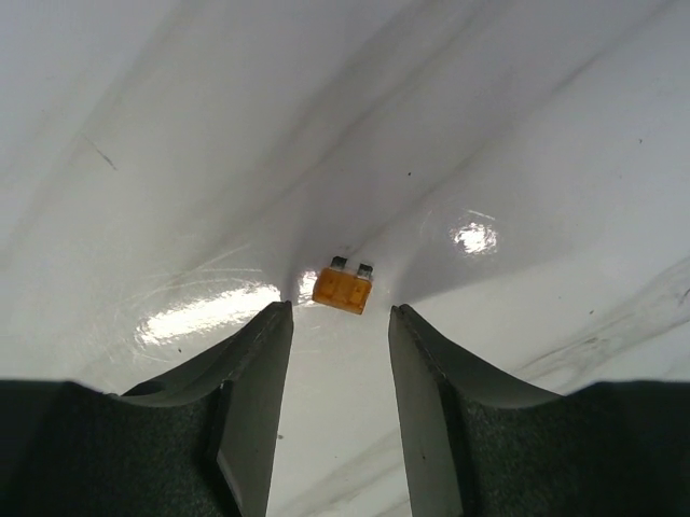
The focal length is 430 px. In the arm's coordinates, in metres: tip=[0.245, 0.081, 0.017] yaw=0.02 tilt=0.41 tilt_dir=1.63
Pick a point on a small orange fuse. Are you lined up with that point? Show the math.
Small orange fuse: pixel (343, 290)
Where the gripper would land: (332, 308)
Offset right in the image ~ 0.004 m
Offset up in the image ~ 0.007 m
Image right, in the arm's axes = (cos(yaw), sin(yaw)) = (cos(0.02), sin(0.02)) = (1.000, 0.020)
Image up, in the arm's axes = (-sin(yaw), cos(yaw)) = (-0.020, 1.000)
Move = offset right * image right + offset up * image up = 0.004 * (1.000, 0.020) + 0.007 * (-0.020, 1.000) = (0.004, 0.007) m
Goal = tip + move = (0.245, 0.081) + (0.004, 0.007) = (0.249, 0.088) m
Distance to move = sqrt(0.004**2 + 0.007**2) = 0.008 m
Lined up (within 0.02 m)? 0.008 < 0.02, so yes
